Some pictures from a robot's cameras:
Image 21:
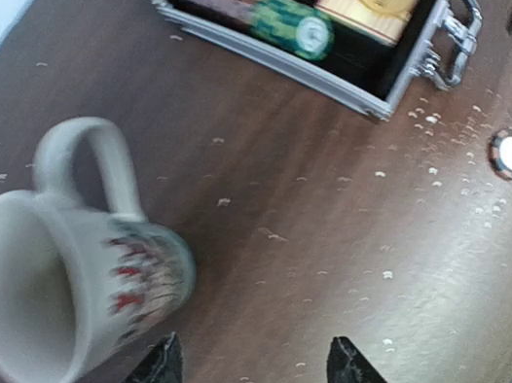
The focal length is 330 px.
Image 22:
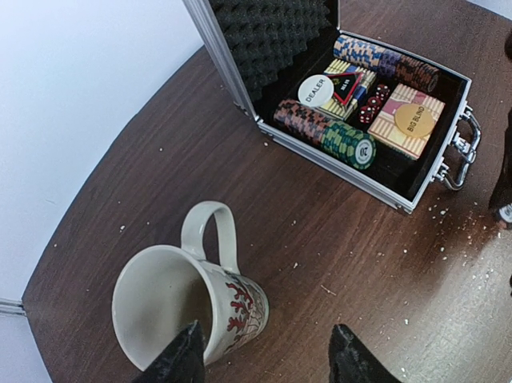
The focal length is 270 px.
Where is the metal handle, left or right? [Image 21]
right
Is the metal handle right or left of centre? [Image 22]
right
